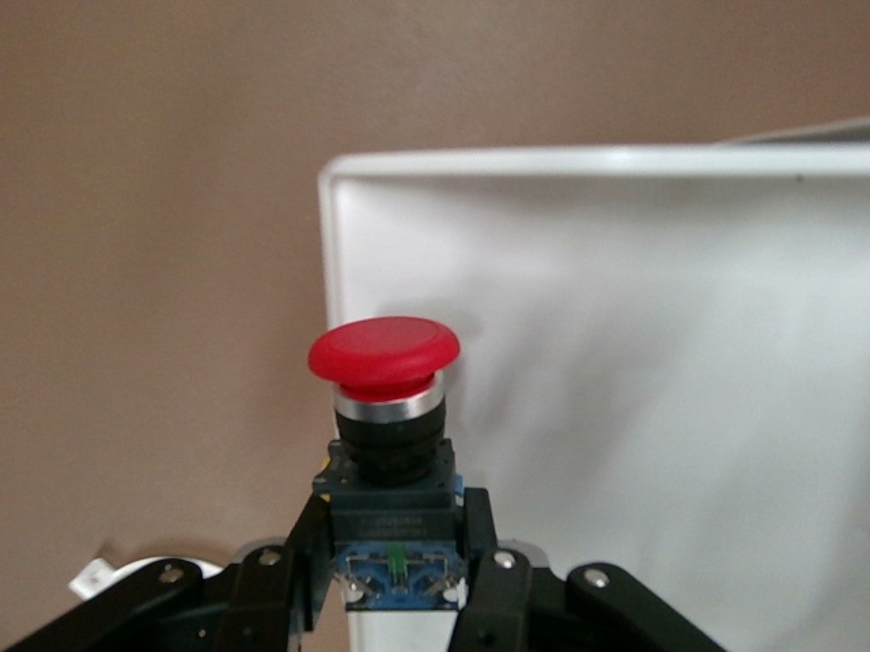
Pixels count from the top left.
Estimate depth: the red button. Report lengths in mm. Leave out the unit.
126
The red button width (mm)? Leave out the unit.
37
